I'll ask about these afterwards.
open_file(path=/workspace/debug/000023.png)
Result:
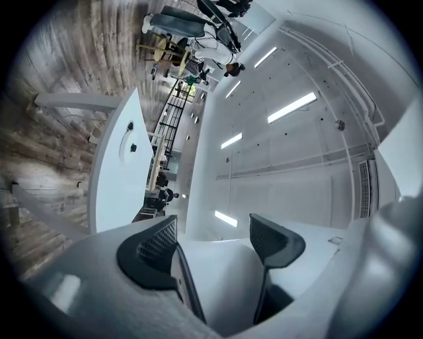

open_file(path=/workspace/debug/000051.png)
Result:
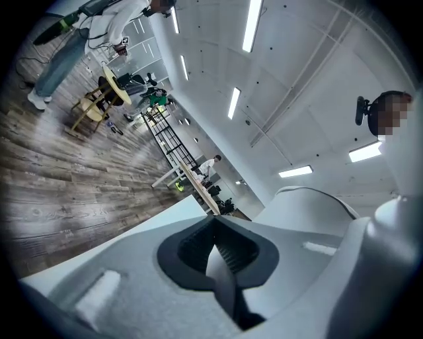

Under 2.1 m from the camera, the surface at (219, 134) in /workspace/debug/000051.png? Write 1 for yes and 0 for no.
0
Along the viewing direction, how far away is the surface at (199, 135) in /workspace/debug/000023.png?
approx. 4.7 m
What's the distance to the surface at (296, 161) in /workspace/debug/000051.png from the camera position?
approx. 2.4 m
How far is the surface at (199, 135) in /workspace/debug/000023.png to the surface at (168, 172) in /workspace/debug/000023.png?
approx. 3.3 m
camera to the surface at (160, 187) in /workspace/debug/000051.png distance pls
approx. 1.8 m
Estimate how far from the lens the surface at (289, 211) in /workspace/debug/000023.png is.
approx. 1.7 m
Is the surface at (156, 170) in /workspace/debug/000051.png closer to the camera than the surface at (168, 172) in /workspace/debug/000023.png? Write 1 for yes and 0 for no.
1
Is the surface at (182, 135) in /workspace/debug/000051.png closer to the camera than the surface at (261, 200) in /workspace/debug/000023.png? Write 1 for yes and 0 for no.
0
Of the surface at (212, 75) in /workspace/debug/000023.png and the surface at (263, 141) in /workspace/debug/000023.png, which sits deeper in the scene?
the surface at (212, 75) in /workspace/debug/000023.png
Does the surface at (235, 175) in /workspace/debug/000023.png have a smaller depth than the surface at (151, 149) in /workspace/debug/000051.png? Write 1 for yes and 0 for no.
0
